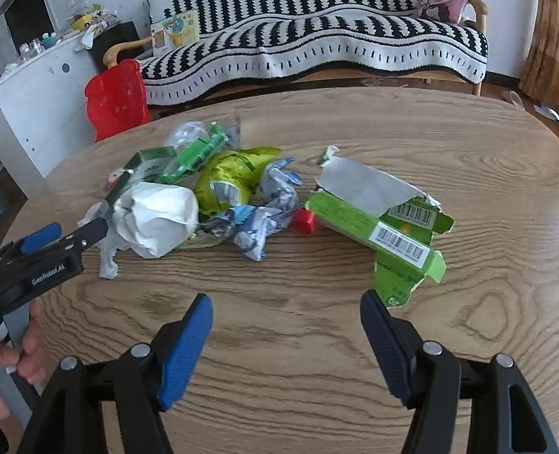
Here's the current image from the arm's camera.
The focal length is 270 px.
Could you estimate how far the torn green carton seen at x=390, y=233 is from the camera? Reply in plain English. Depth: 0.168 m.
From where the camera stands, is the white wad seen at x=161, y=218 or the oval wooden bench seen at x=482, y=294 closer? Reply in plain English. Pretty sure it's the oval wooden bench.
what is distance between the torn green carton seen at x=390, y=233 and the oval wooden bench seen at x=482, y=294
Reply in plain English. I get 0.090 m.
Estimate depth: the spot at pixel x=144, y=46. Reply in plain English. Somewhere near 1.134 m.
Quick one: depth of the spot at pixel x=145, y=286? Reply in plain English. About 0.218 m.
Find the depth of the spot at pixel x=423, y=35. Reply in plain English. Roughly 0.663 m.
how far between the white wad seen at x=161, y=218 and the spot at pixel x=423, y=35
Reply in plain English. Somewhere around 1.026 m.
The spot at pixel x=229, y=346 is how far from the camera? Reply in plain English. Roughly 0.171 m.
